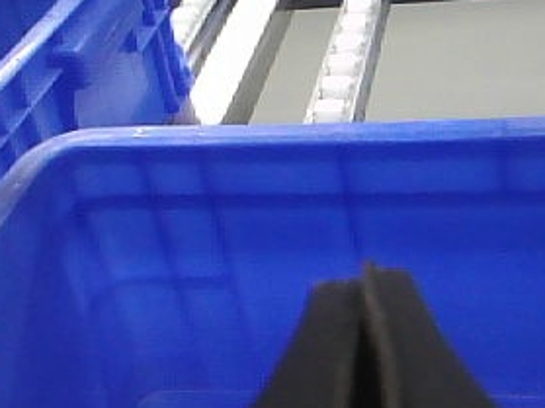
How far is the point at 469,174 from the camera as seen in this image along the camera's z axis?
1.347 feet

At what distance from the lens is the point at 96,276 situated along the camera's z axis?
0.481 meters

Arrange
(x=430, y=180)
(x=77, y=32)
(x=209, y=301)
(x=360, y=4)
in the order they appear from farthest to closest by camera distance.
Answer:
1. (x=360, y=4)
2. (x=77, y=32)
3. (x=209, y=301)
4. (x=430, y=180)

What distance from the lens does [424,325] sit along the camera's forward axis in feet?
0.321

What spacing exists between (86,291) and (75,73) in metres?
0.160

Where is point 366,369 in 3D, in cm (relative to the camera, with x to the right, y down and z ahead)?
(0.9, 1.6, 9.5)

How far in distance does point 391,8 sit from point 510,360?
2.102 ft

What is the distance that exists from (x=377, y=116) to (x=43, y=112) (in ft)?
1.062

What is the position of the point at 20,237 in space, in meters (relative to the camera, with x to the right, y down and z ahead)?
(-0.107, 0.013, 0.424)

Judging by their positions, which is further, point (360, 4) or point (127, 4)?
point (360, 4)

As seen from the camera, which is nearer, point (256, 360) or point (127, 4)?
point (256, 360)

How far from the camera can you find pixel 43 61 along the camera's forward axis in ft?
1.831

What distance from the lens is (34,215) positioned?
435 mm

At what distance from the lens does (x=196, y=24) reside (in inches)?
36.52

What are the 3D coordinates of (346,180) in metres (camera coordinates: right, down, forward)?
(0.033, -0.010, 0.425)

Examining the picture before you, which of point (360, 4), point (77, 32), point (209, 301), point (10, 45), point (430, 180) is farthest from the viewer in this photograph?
point (360, 4)

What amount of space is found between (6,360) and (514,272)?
22.1 centimetres

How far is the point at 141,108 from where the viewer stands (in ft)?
2.289

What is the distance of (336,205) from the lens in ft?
1.428

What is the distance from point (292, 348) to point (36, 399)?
0.365 m

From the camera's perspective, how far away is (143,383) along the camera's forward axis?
52.7 centimetres

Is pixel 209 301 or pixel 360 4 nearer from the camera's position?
pixel 209 301

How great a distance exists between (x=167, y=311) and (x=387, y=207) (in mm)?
134
